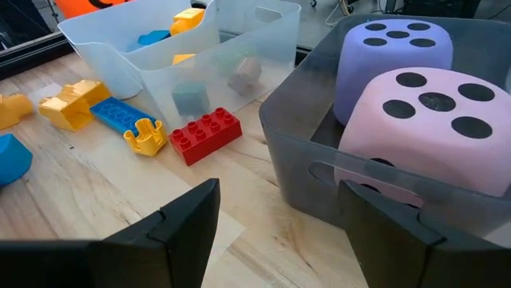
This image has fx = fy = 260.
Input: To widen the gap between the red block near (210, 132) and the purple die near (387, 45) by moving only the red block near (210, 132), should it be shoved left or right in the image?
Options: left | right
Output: left
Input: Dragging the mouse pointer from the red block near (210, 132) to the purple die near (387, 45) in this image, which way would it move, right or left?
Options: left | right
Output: right
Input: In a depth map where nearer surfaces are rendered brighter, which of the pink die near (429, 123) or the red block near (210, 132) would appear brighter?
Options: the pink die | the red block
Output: the pink die
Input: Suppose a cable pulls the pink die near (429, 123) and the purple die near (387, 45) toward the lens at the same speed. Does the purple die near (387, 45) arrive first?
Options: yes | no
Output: no
